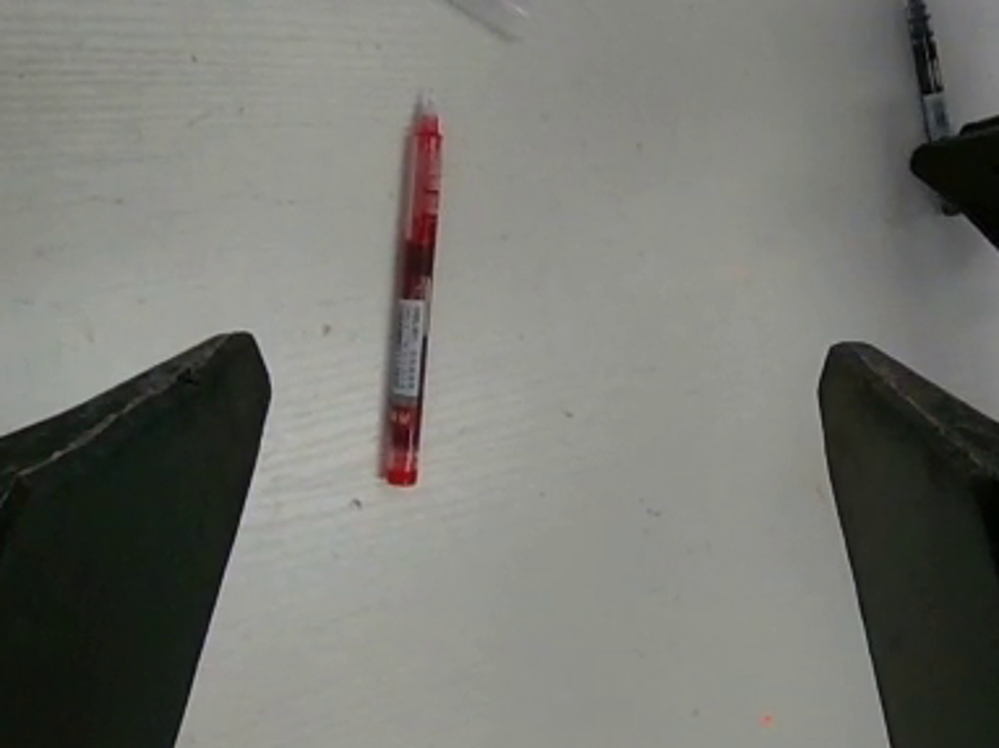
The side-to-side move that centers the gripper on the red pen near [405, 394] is 1.9 inches to the left.
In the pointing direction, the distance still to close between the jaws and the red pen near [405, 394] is 3.3 inches.
